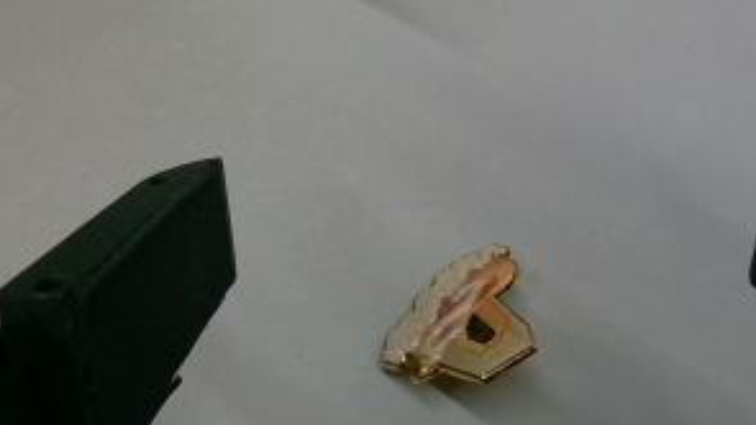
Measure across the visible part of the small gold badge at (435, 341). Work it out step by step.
Physical span ≈ 2.9 cm
Endpoints: (388, 368), (504, 302)
Span in pixels = √((504 − 388)² + (368 − 302)²) = 133 px
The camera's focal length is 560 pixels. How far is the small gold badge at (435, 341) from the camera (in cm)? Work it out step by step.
Distance = focal length × physical span / span in pixels = 560 × 2.9 / 133 = 12.2 cm
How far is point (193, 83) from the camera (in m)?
0.171
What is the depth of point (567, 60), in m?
0.185
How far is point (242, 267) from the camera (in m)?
0.134
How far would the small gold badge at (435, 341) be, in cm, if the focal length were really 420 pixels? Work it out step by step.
Distance = focal length × physical span / span in pixels = 420 × 2.9 / 133 = 9.2 cm
